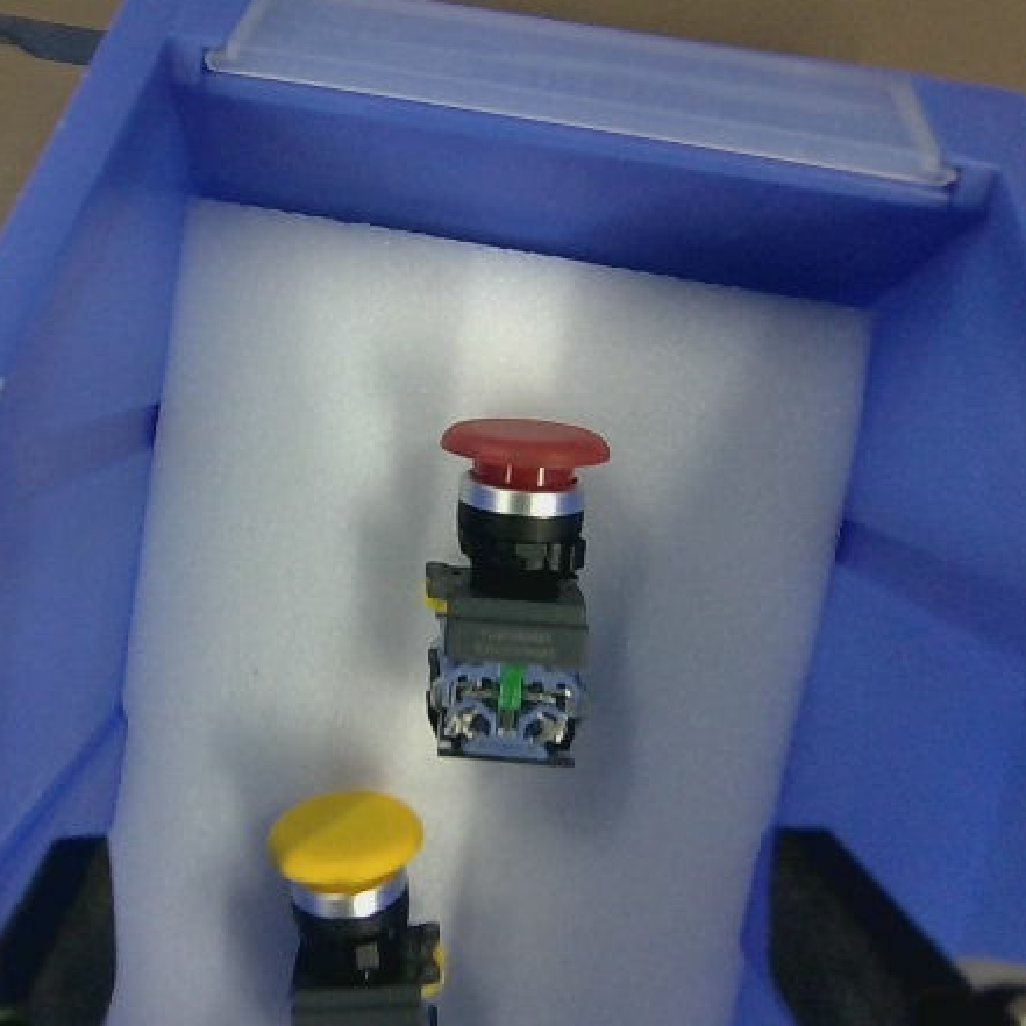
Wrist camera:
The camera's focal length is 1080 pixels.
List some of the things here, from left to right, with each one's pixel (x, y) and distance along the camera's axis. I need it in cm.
- white foam sheet: [301, 487]; 27.6 cm
- yellow push button: [338, 841]; 25.9 cm
- red push button: [522, 454]; 24.0 cm

